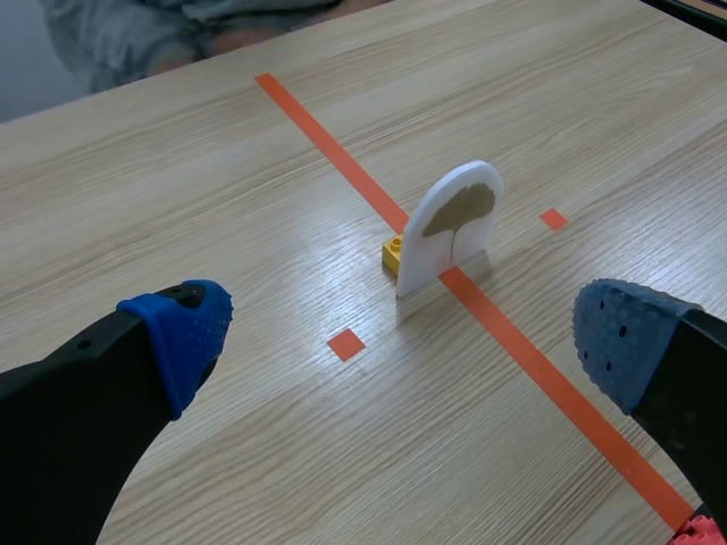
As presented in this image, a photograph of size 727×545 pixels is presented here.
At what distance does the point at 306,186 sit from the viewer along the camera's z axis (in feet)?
1.311

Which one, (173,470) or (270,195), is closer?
(173,470)

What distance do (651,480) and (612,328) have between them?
24.9 centimetres

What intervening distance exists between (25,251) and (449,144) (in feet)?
1.246

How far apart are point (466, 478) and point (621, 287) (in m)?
0.217

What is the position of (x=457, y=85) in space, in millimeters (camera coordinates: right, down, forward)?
(99, -218, 491)

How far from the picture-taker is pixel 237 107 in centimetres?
45.9

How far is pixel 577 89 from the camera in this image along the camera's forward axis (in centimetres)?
49.8

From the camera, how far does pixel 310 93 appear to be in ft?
1.557

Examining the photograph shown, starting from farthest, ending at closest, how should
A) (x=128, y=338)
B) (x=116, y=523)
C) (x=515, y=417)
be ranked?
(x=515, y=417), (x=116, y=523), (x=128, y=338)

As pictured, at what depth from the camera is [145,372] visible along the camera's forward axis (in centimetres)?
8.3

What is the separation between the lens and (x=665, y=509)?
0.872 feet

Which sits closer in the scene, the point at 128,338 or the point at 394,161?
the point at 128,338

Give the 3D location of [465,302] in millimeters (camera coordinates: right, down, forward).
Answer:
(74, 15, 339)

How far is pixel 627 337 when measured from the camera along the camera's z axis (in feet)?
0.286

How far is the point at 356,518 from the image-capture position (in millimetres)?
258

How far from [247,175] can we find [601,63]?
1.447 feet

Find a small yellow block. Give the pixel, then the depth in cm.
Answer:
[392, 253], 33.8 cm
